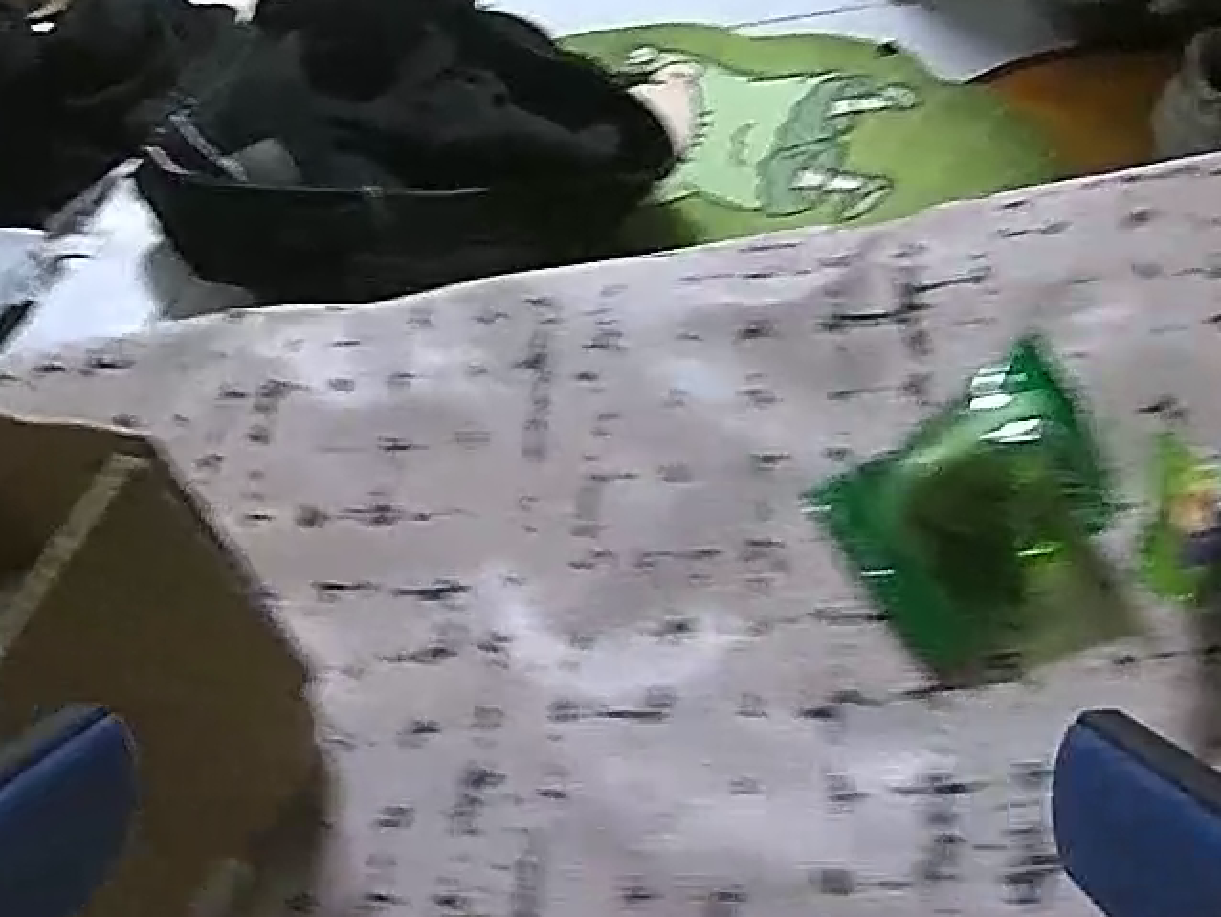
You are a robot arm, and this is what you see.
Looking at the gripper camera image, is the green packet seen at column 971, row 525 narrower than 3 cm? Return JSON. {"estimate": false}
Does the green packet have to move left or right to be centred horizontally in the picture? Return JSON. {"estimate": "left"}
